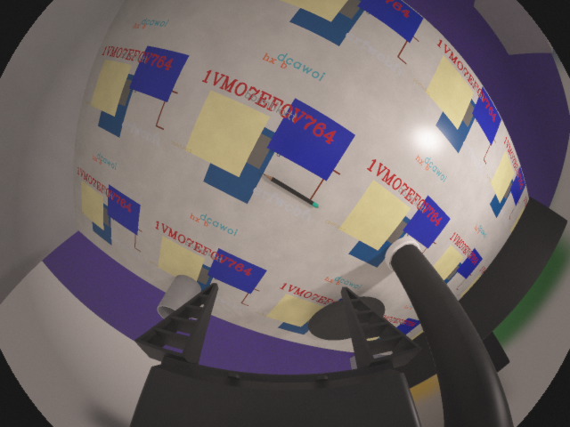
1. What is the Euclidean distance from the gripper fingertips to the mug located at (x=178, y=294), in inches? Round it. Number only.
16
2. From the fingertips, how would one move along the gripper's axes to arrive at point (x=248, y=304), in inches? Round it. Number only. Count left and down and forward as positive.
[4, 13, 10]
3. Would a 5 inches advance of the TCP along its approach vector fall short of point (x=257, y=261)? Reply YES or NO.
YES
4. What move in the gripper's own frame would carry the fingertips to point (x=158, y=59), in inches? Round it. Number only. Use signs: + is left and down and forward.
[9, -11, 10]
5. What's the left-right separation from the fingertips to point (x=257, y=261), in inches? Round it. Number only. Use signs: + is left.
2
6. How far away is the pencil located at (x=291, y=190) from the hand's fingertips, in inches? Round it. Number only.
9
